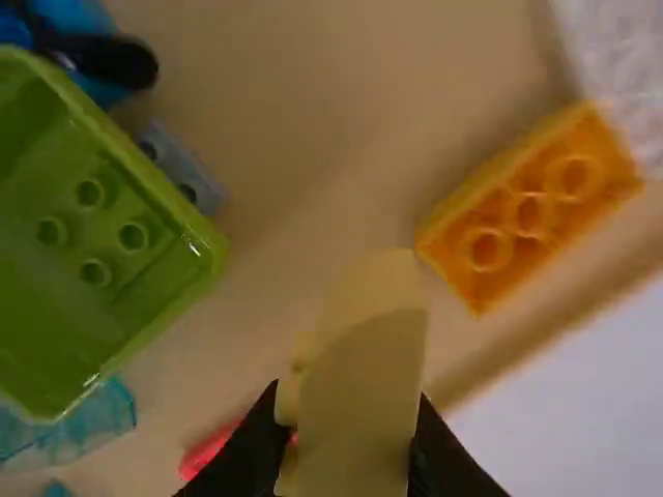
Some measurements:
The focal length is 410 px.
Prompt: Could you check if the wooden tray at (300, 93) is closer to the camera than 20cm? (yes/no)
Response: yes

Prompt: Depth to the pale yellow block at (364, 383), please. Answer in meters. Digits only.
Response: 0.062

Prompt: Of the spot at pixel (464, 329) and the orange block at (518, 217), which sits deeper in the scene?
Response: spot at pixel (464, 329)

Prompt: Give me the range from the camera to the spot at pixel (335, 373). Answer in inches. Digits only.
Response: 2.4

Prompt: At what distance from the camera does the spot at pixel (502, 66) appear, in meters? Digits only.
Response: 0.123

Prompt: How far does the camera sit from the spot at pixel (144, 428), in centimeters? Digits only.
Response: 14.7

